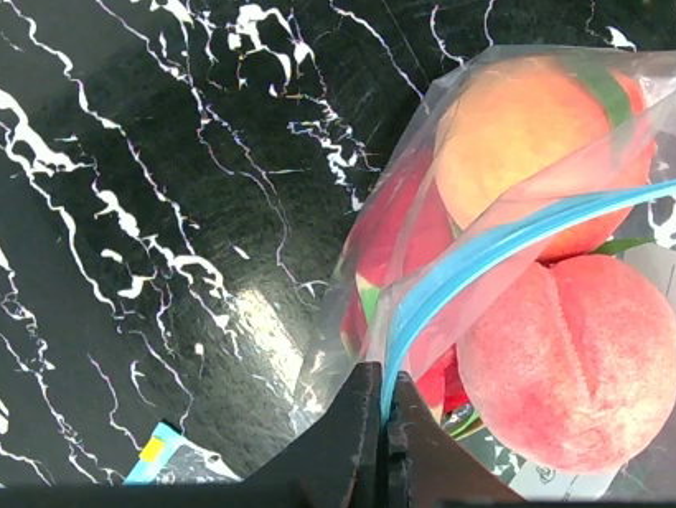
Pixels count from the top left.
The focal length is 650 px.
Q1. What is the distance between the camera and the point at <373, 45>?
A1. Looks like 33.4 cm.

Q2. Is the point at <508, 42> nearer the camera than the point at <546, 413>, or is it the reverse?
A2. The point at <546, 413> is in front.

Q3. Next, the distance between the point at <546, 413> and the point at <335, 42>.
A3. ~22.0 cm

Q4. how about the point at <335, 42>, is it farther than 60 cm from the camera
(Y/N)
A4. N

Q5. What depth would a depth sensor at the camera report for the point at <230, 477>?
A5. The camera is 37.0 cm from the point at <230, 477>.

